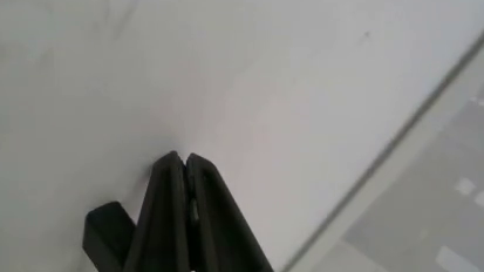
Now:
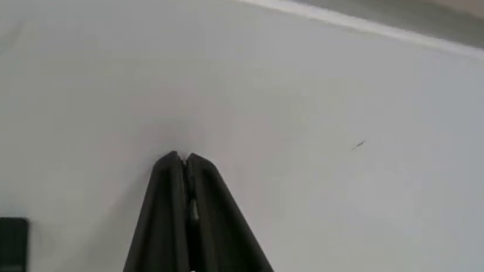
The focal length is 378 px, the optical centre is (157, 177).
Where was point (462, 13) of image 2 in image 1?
out of view
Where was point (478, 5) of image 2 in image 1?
out of view
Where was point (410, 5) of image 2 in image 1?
out of view
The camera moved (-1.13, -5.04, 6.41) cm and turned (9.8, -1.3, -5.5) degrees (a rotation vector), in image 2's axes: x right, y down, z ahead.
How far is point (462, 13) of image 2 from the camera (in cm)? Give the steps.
In image 1: out of view, so can't triangulate
Depth ≈ 26.4 cm
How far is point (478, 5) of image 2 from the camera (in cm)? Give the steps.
In image 1: out of view, so can't triangulate
Depth ≈ 25.4 cm
